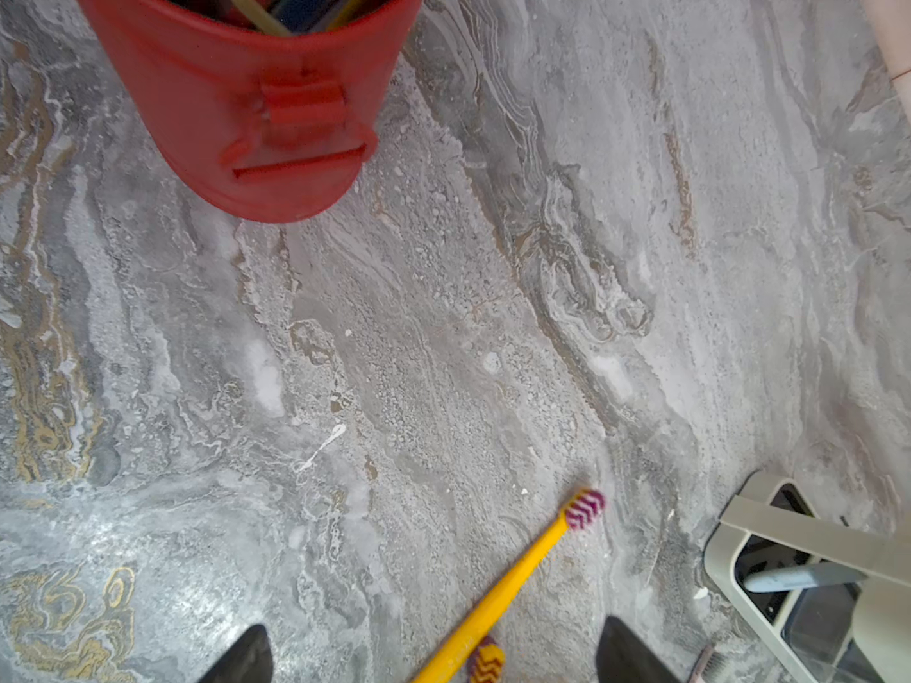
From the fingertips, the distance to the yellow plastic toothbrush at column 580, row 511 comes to 179 millimeters.
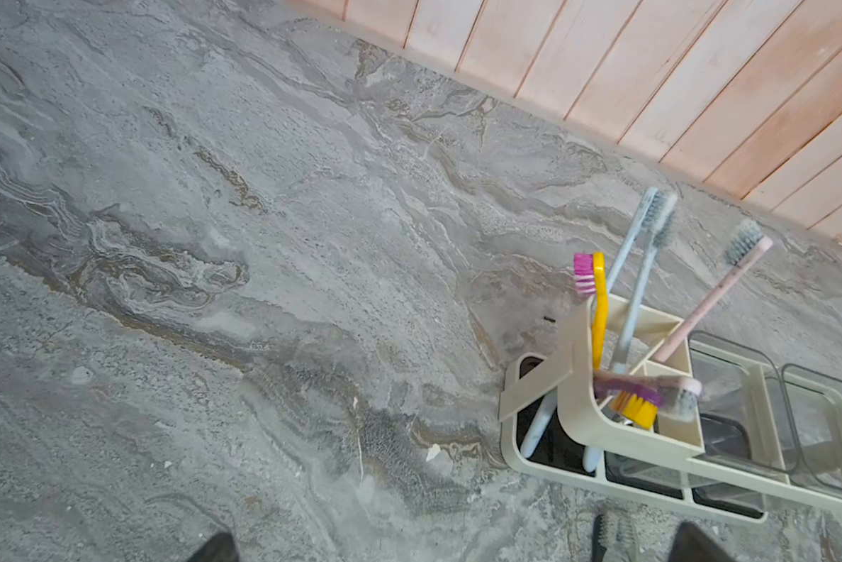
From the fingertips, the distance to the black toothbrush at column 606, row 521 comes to 293 millimeters.
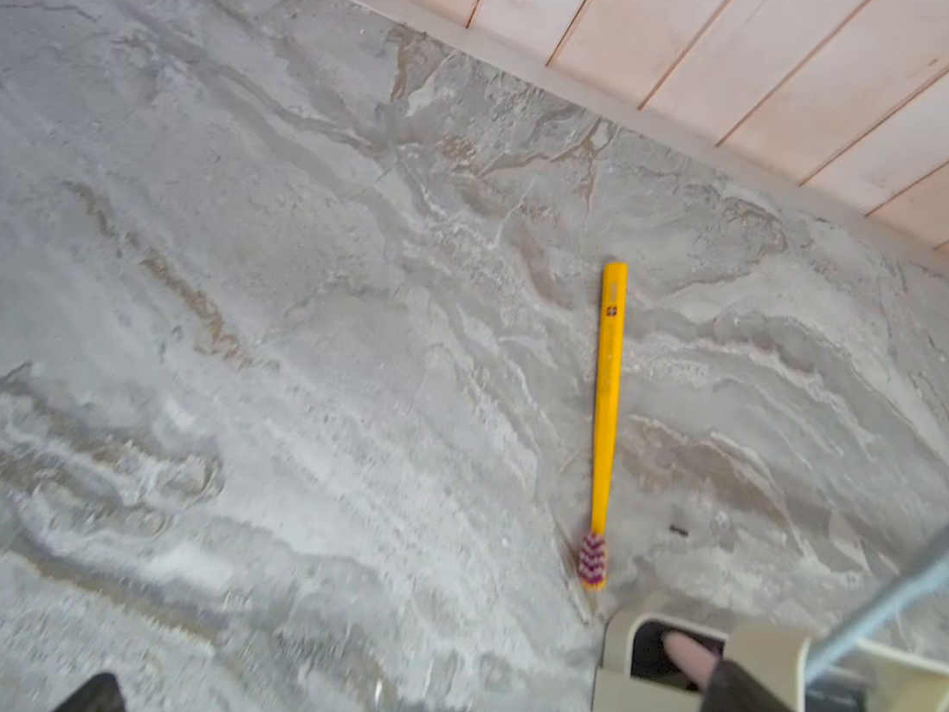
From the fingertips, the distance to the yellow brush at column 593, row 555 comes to 215 millimeters.
